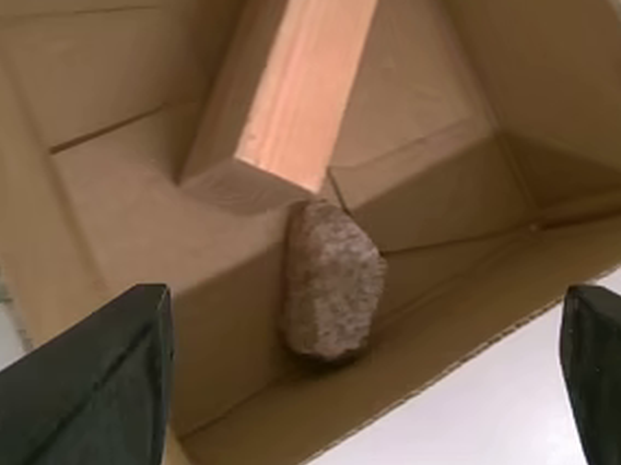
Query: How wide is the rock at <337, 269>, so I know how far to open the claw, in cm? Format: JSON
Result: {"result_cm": 4.1}
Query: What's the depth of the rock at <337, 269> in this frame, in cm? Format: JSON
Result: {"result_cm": 35.1}
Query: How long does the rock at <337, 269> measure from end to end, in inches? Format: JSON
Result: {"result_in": 2.5}
